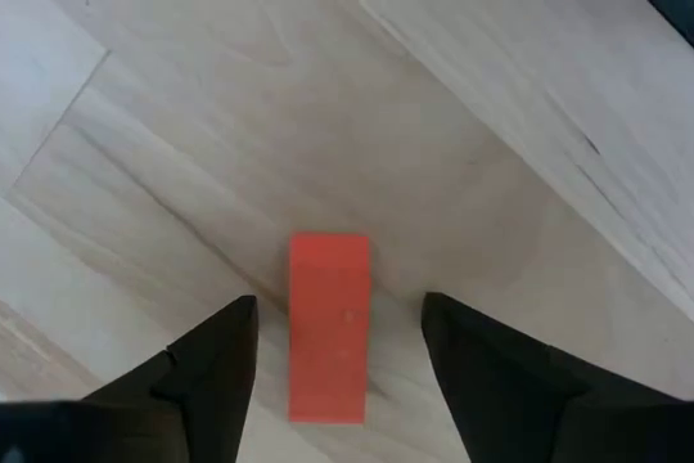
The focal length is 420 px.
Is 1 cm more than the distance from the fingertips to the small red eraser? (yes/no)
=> No.
